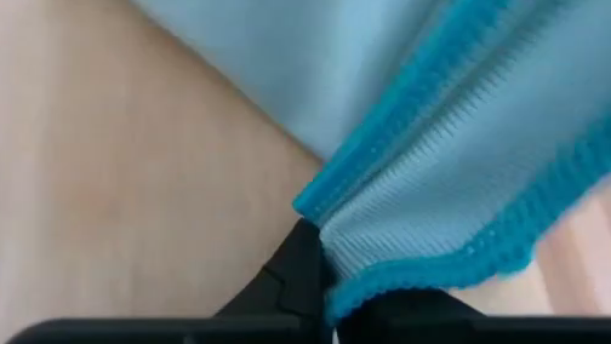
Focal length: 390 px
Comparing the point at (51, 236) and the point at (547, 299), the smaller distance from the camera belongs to the point at (51, 236).
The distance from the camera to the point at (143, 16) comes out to 13 cm.
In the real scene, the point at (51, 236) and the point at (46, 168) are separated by 2 cm, point to point.
